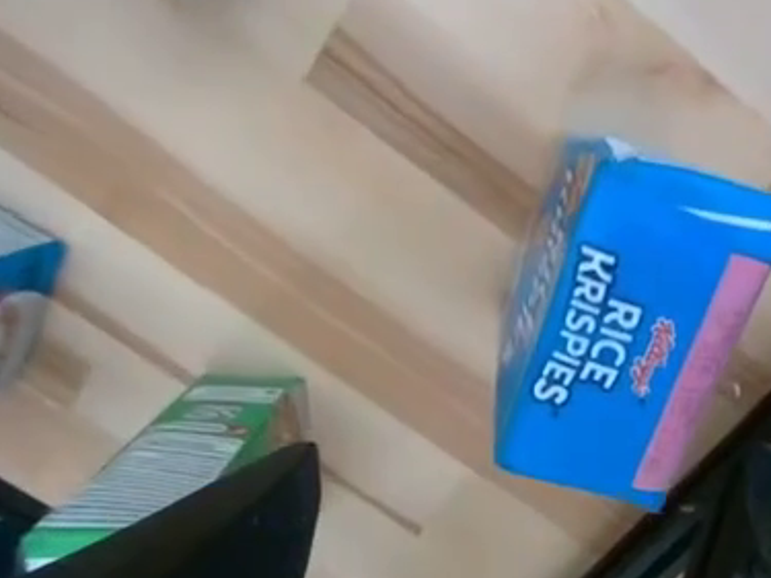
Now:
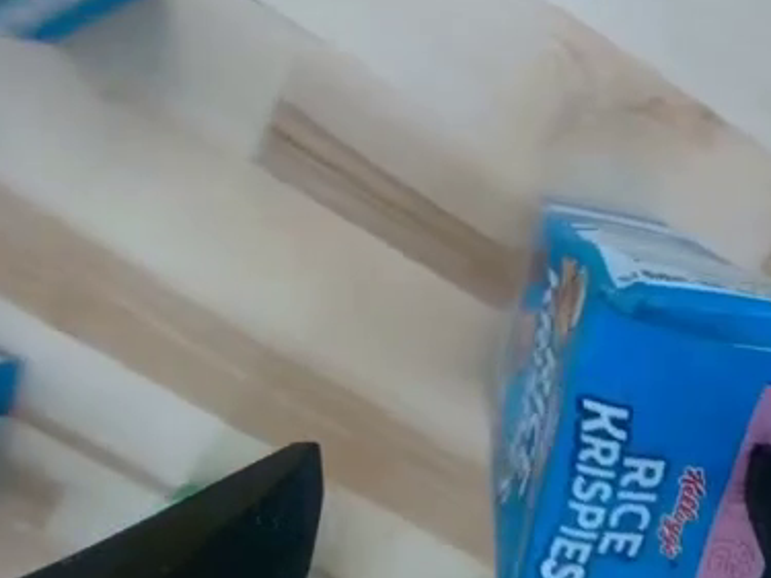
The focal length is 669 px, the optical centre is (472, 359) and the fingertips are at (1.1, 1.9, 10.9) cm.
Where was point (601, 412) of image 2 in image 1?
[594, 257]
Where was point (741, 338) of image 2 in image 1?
[711, 208]
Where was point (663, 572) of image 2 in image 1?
[631, 407]
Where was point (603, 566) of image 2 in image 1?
[582, 391]
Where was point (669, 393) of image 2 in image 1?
[652, 251]
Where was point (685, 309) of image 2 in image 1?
[670, 180]
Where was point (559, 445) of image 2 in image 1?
[560, 285]
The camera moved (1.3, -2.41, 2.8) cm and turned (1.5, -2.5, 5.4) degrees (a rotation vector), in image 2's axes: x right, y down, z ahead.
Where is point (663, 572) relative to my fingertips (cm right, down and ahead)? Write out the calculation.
Match in image 1: (631, 407)
Lens distortion: small
Corrected for the turn = (631, 407) rotated by (-1.5, 2.5, -5.4) degrees = (667, 408)
Shift in y = 408 − 572 = -164 px
Pixels from centre = 408 − 359 = 49 px
Depth = (focal length × move down − pixels from centre × move ahead) ÷ shift = (669 × (-2.41) − 49 × 2.8) ÷ (-164) = (-1612.29 − 137.2) ÷ (-164) = -1749.49 ÷ (-164) = 10.7 cm
Right of the camera = (x − centre x) × depth ÷ focal length = (663 − 472) × 10.7 ÷ 669 = 3.1 cm
Down from the camera = (y − centre y) × depth ÷ focal length = (572 − 359) × 10.7 ÷ 669 = 3.4 cm
From the fingertips = (right, down, depth) − fingertips = (3.1, 3.4, 10.7) − (1.1, 1.9, 10.9) = (2.0, 1.5, -0.2) cm
Would the fingertips close on that exact spot? maybe
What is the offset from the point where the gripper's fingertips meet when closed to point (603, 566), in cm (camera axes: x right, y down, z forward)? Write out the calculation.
Match in image 1: (582, 391)
Lens distortion: small
Corrected for the turn = (582, 391) rotated by (-1.5, 2.5, -5.4) degrees = (616, 397)
Shift in y = 397 − 566 = -169 px
Pixels from centre = 397 − 359 = 38 px
Depth = (focal length × move down − pixels from centre × move ahead) ÷ shift = (669 × (-2.41) − 38 × 2.8) ÷ (-169) = (-1612.29 − 106.4) ÷ (-169) = -1718.69 ÷ (-169) = 10.2 cm
Right of the camera = (x − centre x) × depth ÷ focal length = (603 − 472) × 10.2 ÷ 669 = 2.0 cm
Down from the camera = (y − centre y) × depth ÷ focal length = (566 − 359) × 10.2 ÷ 669 = 3.2 cm
From the fingertips = (right, down, depth) − fingertips = (2.0, 3.2, 10.2) − (1.1, 1.9, 10.9) = (0.9, 1.3, -0.7) cm
Would the fingertips close on that exact spot? yes
